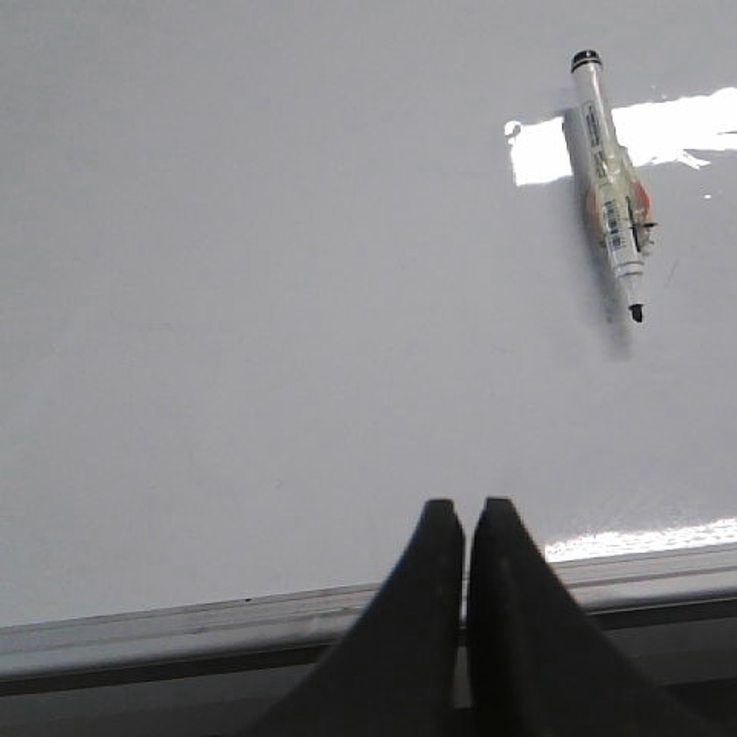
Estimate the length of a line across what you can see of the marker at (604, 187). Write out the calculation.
Actual span ≈ 2.4 cm
Endpoints: (586, 194), (637, 177)
Span in pixels = √((637 − 586)² + (194 − 177)²) = 54 px
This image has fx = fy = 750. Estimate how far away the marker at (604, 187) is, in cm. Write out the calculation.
Depth = focal length × actual span ÷ span in pixels = 750 × 2.4 ÷ 54 = 33.3 cm
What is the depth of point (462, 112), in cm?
38.7
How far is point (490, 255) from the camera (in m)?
0.36
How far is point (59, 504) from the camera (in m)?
0.33
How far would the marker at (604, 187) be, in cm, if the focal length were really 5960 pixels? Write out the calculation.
Depth = focal length × actual span ÷ span in pixels = 5960 × 2.4 ÷ 54 = 264.9 cm
